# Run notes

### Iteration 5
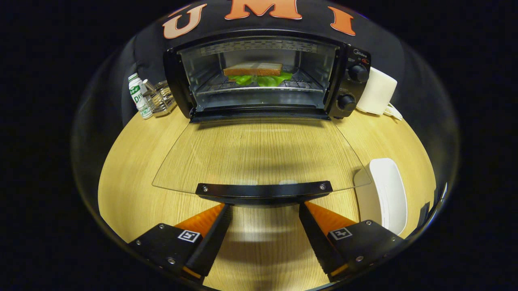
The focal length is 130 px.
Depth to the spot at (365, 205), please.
Around 11.6 cm.


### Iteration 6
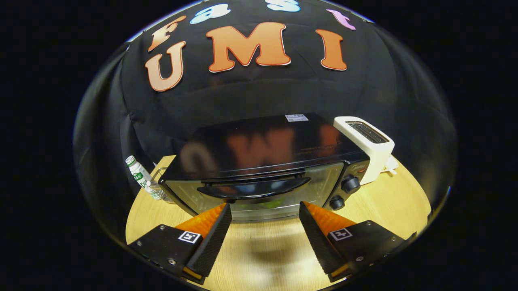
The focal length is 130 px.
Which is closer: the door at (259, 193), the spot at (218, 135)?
The door at (259, 193) is in front.

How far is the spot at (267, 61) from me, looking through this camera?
42.8 cm, roughly.

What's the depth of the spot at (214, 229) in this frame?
8.4 cm from the camera.

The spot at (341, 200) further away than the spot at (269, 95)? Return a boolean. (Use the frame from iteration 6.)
false

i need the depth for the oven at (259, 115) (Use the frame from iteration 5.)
About 20.8 cm from the camera.

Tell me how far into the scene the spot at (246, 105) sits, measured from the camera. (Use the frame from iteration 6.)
55.1 cm from the camera.

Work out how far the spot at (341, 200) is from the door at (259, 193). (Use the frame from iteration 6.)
It's about 18.5 cm.

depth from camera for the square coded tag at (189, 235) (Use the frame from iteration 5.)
Its depth is about 6.0 cm.

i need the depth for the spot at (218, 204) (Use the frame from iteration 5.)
Around 13.4 cm.

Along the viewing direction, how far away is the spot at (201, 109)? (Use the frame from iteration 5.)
21.2 cm, roughly.

